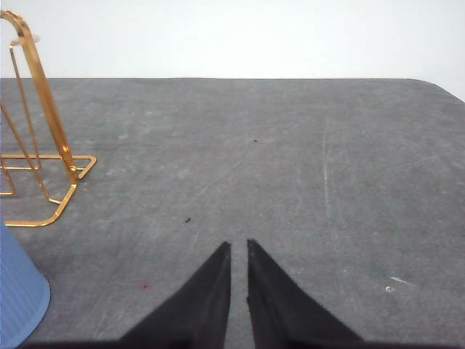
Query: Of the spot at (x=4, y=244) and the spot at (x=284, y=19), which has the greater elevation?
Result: the spot at (x=284, y=19)
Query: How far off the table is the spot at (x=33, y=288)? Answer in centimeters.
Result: 1.9 cm
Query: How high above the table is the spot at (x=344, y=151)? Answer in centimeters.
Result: 0.0 cm
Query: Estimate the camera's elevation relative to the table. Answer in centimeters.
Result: 20.7 cm
